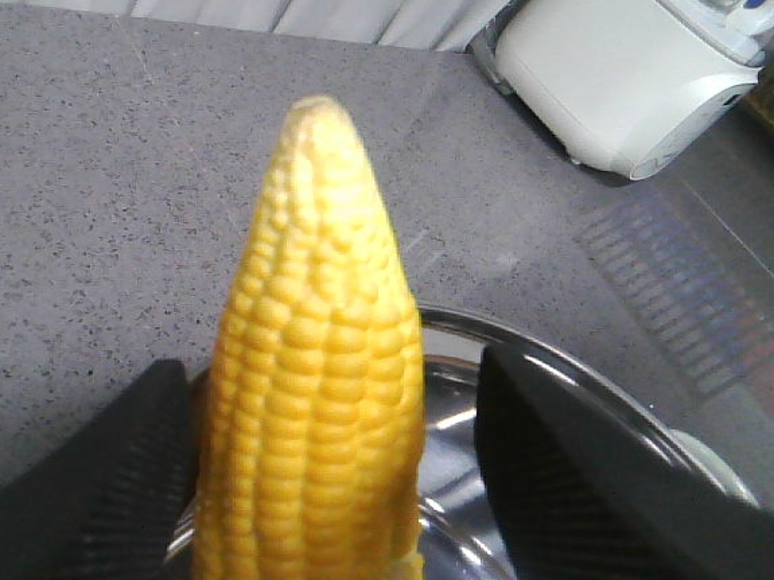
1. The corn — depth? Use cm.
Close to 9.9cm.
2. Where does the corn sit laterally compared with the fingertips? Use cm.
0.3cm to the left.
